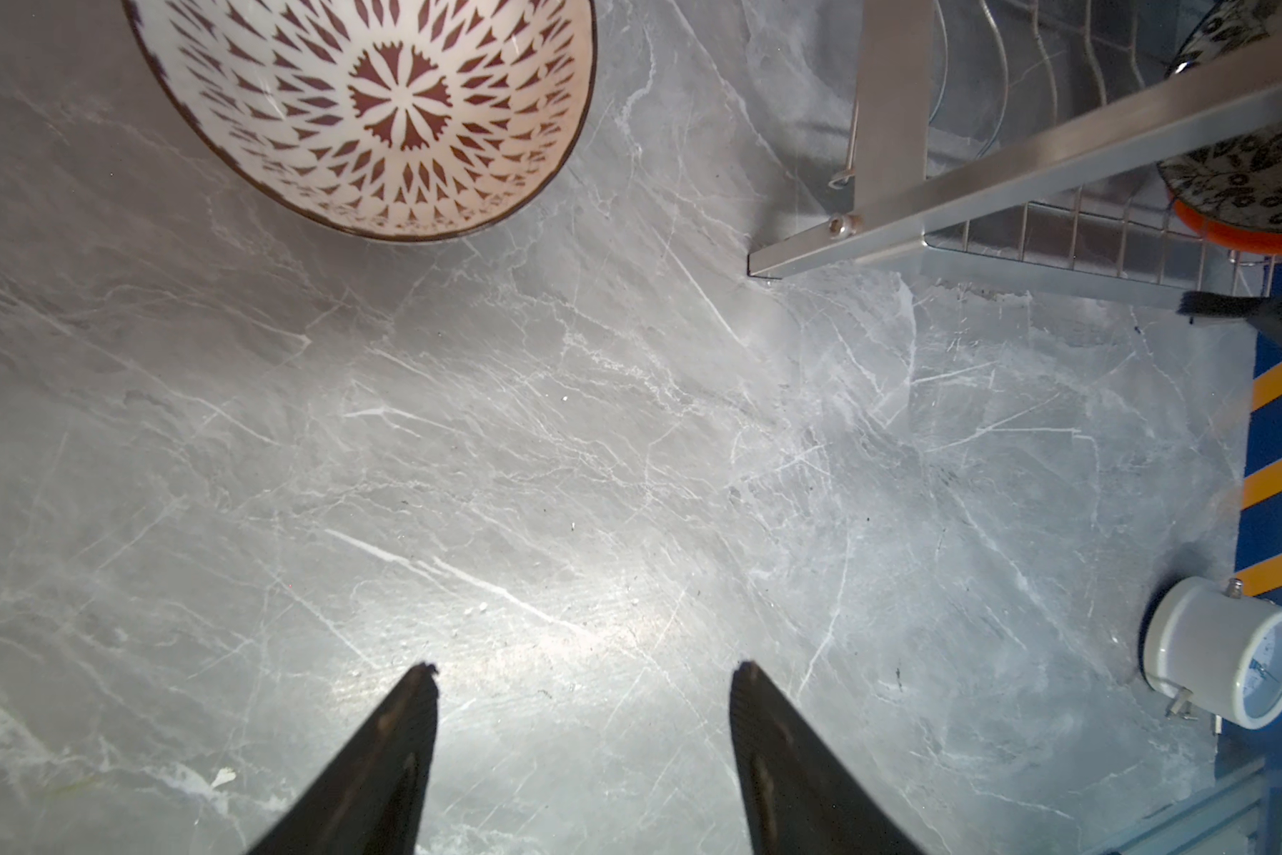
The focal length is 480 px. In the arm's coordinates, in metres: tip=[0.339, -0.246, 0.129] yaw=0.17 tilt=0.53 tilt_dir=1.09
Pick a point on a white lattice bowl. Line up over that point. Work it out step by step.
White lattice bowl: pixel (361, 109)
Spot straight below the gripper: (498, 534)
Gap right in the picture ≈ -0.046 m
Gap up in the picture ≈ 0.146 m
Picture right, in the arm's axes = (cos(yaw), sin(yaw)) = (cos(0.17), sin(0.17)) = (0.986, 0.169)
Picture up, in the arm's axes = (-sin(yaw), cos(yaw)) = (-0.169, 0.986)
Move = gap right × picture right + gap up × picture up = -0.046 × (0.986, 0.169) + 0.146 × (-0.169, 0.986) = (-0.070, 0.136) m
Target = tip + move = (0.339, -0.246) + (-0.070, 0.136) = (0.269, -0.110) m
Length of the move = √((-0.070)² + 0.136²) = 0.153 m
Lined up before the move (within 0.02 m)? 0.153 ≥ 0.02, so no
